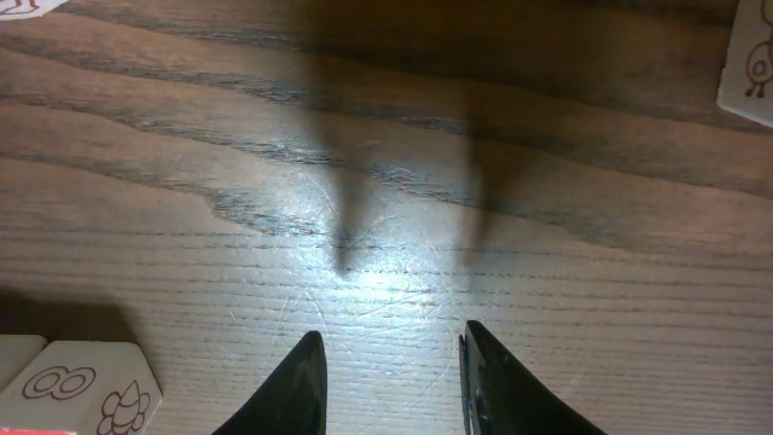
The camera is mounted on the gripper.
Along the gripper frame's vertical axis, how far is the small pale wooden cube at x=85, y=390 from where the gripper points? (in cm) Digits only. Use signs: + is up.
-2.5
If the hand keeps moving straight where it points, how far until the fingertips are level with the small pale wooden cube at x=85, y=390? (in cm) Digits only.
1.2
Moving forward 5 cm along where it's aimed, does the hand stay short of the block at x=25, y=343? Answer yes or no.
No.
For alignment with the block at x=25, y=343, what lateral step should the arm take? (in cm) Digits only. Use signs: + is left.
11.6
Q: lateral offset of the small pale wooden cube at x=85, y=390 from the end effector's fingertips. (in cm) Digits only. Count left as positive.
9.0
